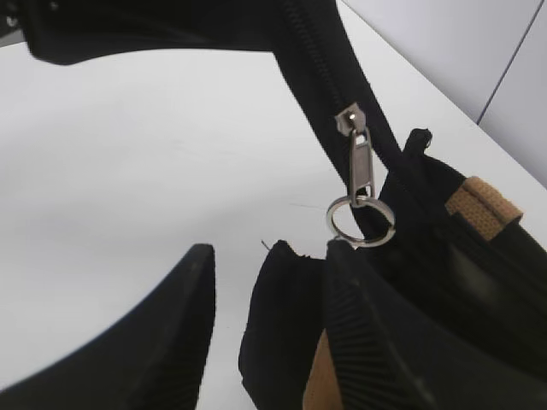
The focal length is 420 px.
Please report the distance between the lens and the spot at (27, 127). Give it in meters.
It's roughly 0.452 m from the lens.
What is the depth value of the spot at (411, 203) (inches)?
Looks like 6.4 in.
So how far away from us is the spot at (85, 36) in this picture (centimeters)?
Estimated at 13.3 cm.
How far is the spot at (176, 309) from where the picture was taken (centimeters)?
I'd say 8.3 cm.
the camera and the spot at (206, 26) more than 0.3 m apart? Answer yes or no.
no
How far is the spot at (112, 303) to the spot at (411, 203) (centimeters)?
I get 26.2 cm.
